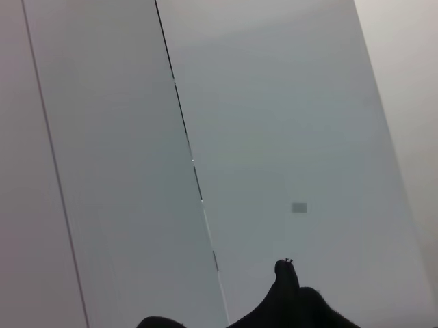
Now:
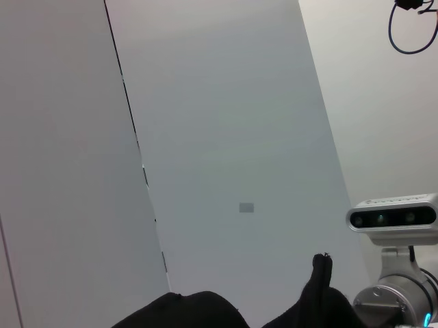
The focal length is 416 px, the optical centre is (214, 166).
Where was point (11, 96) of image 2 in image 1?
[75, 99]
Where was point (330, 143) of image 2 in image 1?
[387, 143]
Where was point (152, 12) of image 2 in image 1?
[204, 13]
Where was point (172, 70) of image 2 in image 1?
[222, 71]
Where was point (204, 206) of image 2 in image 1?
[255, 206]
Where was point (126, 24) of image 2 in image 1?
[178, 26]
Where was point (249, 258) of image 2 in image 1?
[300, 260]
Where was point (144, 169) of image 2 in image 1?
[194, 167]
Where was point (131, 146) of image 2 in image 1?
[183, 146]
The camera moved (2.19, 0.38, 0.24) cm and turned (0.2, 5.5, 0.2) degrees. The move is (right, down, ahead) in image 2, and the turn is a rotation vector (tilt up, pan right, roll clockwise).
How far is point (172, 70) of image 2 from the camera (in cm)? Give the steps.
Same point in image 1: (222, 71)
Lens distortion: small
Corrected for the turn = (222, 71) rotated by (-0.2, -5.5, -0.2) degrees = (182, 72)
Parallax in x = 182 - 172 = 10 px
Pixels from centre = 182 - 214 = -32 px
Depth = (focal length * move right - pixels from centre * move ahead) / parallax = (416 * 2.19 - (-32) * 0.24) / 10 = (911.04 - (-7.68)) / 10 = 918.72 / 10 = 91.9 cm
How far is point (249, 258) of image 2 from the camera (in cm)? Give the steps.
Same point in image 1: (300, 260)
Lens distortion: small
Corrected for the turn = (300, 260) rotated by (-0.2, -5.5, -0.2) degrees = (259, 260)
Parallax in x = 259 - 249 = 10 px
Pixels from centre = 259 - 214 = 45 px
Depth = (focal length * move right - pixels from centre * move ahead) / parallax = (416 * 2.19 - 45 * 0.24) / 10 = (911.04 - 10.8) / 10 = 900.24 / 10 = 90.0 cm
